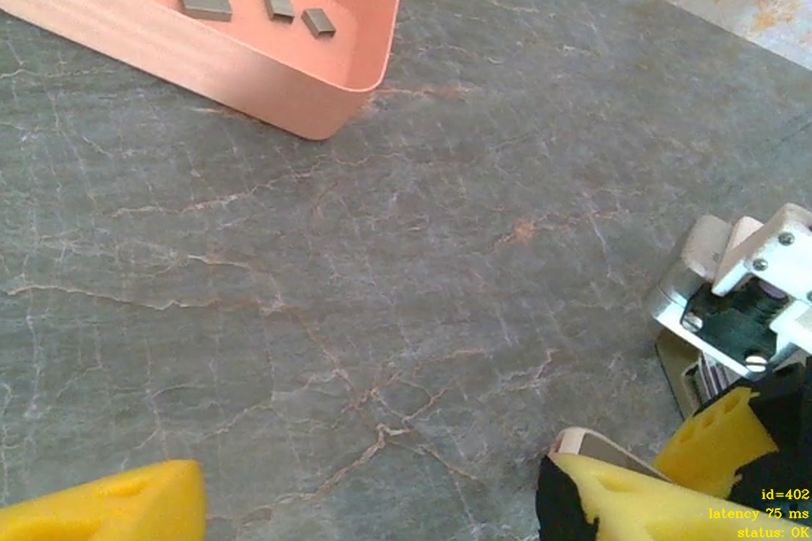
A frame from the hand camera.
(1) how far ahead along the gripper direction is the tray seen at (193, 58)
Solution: Roughly 19.5 cm
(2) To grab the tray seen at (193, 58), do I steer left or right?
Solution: Left
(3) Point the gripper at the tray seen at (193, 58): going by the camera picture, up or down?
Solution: Up
